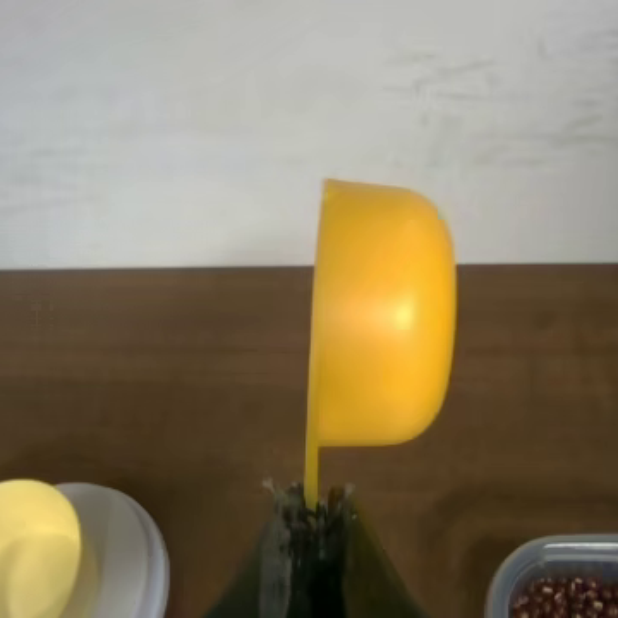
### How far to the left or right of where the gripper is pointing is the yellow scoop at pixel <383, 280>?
10 millimetres right.

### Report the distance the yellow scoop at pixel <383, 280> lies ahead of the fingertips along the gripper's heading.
About 16 millimetres.

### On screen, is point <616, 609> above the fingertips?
No.

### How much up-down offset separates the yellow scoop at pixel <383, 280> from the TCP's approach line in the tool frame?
36 millimetres up.

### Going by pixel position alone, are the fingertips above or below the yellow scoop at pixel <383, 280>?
Below.

